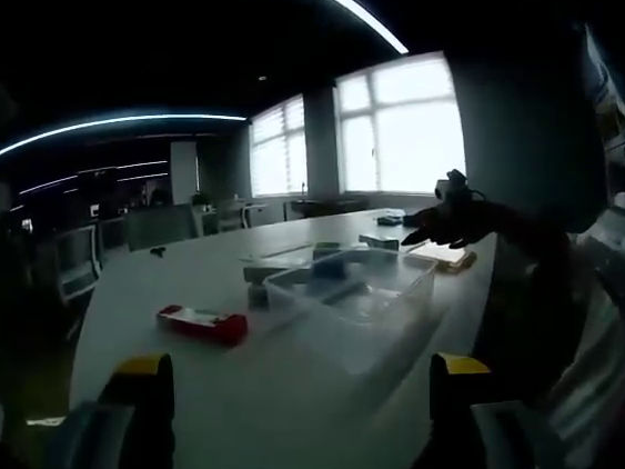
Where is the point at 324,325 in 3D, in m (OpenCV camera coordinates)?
(0.013, 0.094, 0.231)

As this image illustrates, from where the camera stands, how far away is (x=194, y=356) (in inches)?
9.32

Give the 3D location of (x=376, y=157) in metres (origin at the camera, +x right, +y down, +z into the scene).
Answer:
(0.807, -0.974, 2.770)

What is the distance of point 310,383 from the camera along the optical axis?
202mm

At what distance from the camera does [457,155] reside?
202.9 centimetres

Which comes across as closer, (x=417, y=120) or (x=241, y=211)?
(x=417, y=120)

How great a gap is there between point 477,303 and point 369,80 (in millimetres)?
3182

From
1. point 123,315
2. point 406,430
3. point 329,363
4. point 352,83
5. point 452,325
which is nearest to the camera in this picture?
point 406,430

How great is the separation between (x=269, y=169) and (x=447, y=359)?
184.94 inches

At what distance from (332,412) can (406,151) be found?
278.0 centimetres

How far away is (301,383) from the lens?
20.2 centimetres

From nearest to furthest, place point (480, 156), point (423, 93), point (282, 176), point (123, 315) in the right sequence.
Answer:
point (123, 315), point (480, 156), point (423, 93), point (282, 176)

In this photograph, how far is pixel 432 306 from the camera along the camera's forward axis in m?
0.339

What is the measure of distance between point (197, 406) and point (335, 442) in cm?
13.3

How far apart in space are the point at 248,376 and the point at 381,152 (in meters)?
2.913

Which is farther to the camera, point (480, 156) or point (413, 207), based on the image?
point (413, 207)

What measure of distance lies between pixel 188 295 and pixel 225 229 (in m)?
3.261

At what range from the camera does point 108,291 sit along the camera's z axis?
16.36 inches

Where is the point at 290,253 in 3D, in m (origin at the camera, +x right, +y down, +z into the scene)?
(-0.068, 0.060, 0.718)

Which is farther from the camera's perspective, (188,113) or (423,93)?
(188,113)

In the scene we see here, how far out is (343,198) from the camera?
322.6 cm

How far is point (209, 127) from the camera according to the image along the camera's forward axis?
16.097 feet

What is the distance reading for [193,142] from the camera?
5303 mm
